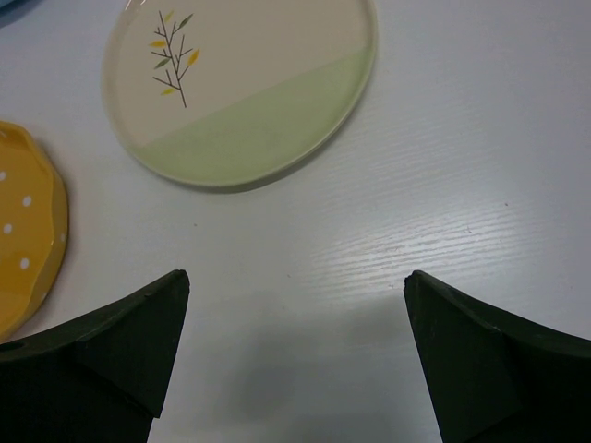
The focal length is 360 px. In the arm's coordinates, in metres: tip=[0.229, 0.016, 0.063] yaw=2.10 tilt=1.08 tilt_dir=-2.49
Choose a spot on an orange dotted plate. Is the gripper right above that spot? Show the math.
Orange dotted plate: pixel (33, 202)
Going straight down, the gripper lands at: (326, 286)
Offset right in the image ≈ -0.224 m
Offset up in the image ≈ 0.067 m
Image right, in the arm's axes = (cos(yaw), sin(yaw)) = (cos(2.10), sin(2.10)) = (-0.505, 0.863)
Image up, in the arm's axes = (-sin(yaw), cos(yaw)) = (-0.863, -0.505)
Move = offset right × image right + offset up × image up = -0.224 × (-0.505, 0.863) + 0.067 × (-0.863, -0.505) = (0.055, -0.227) m
Target = tip + move = (0.229, 0.016) + (0.055, -0.227) = (0.284, -0.211) m
Distance to move = √(0.055² + (-0.227)²) = 0.234 m
Lined up (within 0.02 m)? 0.234 ≥ 0.02, so no
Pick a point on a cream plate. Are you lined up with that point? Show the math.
Cream plate: pixel (223, 91)
Going straight down, the gripper lands at: (326, 286)
Offset right in the image ≈ -0.070 m
Offset up in the image ≈ 0.140 m
Image right, in the arm's axes = (cos(yaw), sin(yaw)) = (cos(2.10), sin(2.10)) = (-0.505, 0.863)
Image up, in the arm's axes = (-sin(yaw), cos(yaw)) = (-0.863, -0.505)
Move = offset right × image right + offset up × image up = -0.070 × (-0.505, 0.863) + 0.140 × (-0.863, -0.505) = (-0.085, -0.131) m
Target = tip + move = (0.229, 0.016) + (-0.085, -0.131) = (0.144, -0.115) m
Distance to move = √((-0.085)² + (-0.131)²) = 0.156 m
Lined up (within 0.02 m)? 0.156 ≥ 0.02, so no
